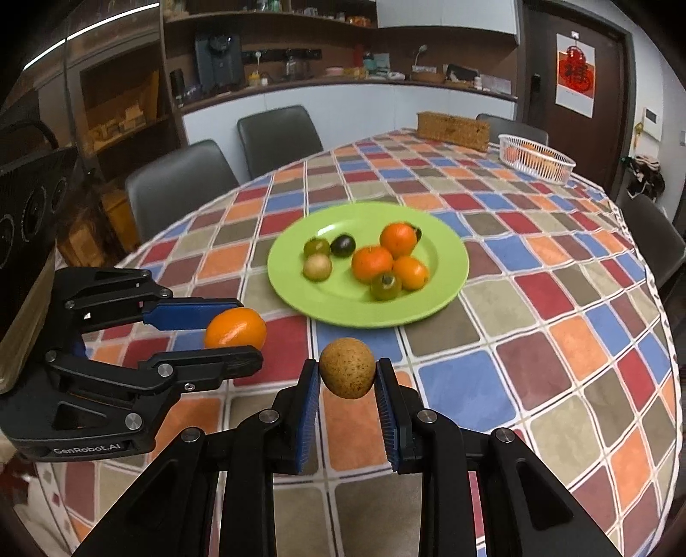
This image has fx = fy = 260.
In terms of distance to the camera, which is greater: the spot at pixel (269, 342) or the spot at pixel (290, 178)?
spot at pixel (290, 178)

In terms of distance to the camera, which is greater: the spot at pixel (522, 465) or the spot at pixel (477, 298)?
spot at pixel (477, 298)

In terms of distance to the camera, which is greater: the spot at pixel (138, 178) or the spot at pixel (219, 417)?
spot at pixel (138, 178)

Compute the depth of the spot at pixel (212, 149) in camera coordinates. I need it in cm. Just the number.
73.0

